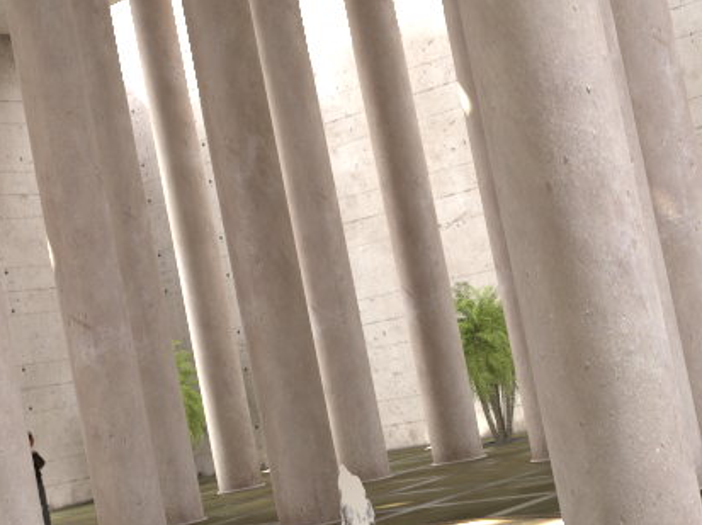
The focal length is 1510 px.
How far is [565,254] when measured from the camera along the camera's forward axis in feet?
29.2

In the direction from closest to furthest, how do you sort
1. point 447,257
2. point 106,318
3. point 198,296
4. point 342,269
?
point 106,318
point 342,269
point 198,296
point 447,257

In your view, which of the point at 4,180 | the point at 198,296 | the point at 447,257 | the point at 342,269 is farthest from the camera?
the point at 4,180

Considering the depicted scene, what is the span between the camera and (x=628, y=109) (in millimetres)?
14768

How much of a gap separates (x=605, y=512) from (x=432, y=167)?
21417 mm

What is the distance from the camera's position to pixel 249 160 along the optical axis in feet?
57.6

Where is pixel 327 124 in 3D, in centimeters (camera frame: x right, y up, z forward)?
(-51, 283, 3137)

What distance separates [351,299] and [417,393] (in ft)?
24.0

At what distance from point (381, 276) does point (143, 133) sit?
7165 millimetres

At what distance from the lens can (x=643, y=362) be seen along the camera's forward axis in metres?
8.87

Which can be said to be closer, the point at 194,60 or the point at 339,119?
the point at 194,60

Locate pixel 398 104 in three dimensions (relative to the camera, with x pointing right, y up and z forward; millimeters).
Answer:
(734, 2518, 24454)

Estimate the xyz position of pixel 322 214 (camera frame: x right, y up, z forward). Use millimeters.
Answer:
(-458, 734, 23484)

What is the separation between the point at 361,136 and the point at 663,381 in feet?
73.0

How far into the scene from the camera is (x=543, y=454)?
21159 millimetres

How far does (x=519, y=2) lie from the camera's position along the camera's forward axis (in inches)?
355

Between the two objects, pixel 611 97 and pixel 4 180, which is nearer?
pixel 611 97

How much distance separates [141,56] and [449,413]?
886 centimetres

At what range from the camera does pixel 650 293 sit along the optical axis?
901 cm

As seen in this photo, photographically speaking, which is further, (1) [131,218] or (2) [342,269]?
(2) [342,269]

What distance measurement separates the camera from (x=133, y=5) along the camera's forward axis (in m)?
27.5

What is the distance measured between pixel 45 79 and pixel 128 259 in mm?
4238

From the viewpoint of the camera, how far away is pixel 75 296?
17.4 m
